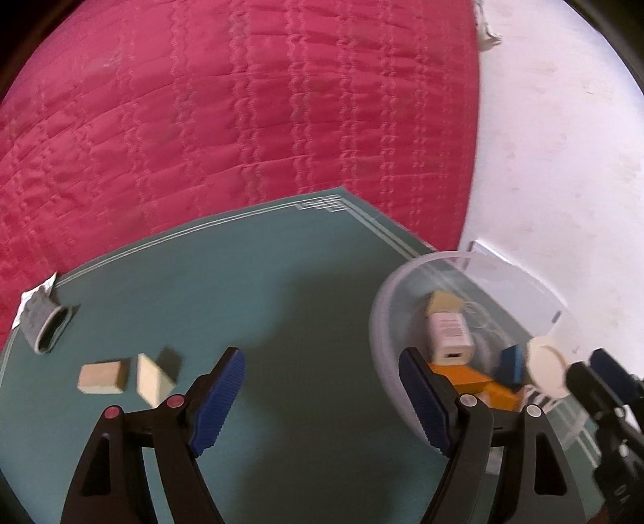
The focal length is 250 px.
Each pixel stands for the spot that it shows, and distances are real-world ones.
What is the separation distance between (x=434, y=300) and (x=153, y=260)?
37.2cm

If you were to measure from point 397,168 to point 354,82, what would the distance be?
22.8cm

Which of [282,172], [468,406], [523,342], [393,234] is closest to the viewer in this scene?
[468,406]

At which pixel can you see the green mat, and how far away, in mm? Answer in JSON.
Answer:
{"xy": [262, 306], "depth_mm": 239}

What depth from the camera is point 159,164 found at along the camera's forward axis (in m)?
0.319

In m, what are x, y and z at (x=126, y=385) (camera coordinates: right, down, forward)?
(-0.180, 0.093, 0.160)

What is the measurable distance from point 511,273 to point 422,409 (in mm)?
237

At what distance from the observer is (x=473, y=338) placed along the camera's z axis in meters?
0.197

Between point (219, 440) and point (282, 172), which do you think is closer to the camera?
point (219, 440)

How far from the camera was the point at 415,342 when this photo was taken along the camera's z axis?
19.8 centimetres

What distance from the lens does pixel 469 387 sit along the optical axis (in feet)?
0.427

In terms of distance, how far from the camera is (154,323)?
21.8 cm

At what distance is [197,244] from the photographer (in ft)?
1.100

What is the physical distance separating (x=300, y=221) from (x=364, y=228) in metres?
0.098

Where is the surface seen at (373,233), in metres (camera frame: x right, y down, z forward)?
(0.070, -0.070, 0.342)

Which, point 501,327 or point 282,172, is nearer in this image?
point 501,327

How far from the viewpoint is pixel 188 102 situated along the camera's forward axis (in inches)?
10.97

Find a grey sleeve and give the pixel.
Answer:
(48, 327)

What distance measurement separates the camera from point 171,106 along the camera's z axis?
0.269m
